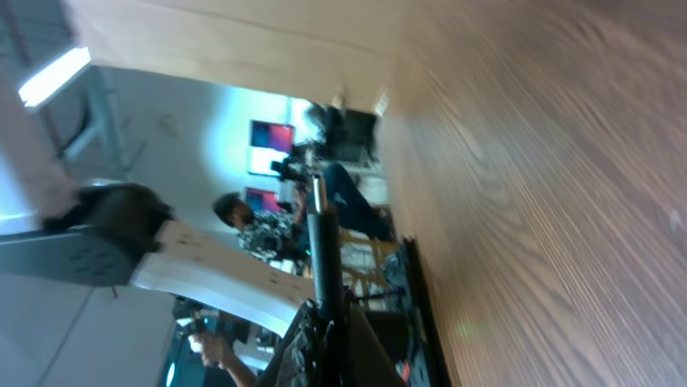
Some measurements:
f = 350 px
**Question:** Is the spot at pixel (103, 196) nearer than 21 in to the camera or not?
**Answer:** Yes.

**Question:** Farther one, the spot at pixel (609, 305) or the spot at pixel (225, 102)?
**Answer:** The spot at pixel (225, 102).

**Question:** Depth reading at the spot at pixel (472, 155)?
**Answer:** Approx. 16.8 in.

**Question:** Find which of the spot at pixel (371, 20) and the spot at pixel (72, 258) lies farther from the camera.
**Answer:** The spot at pixel (371, 20).

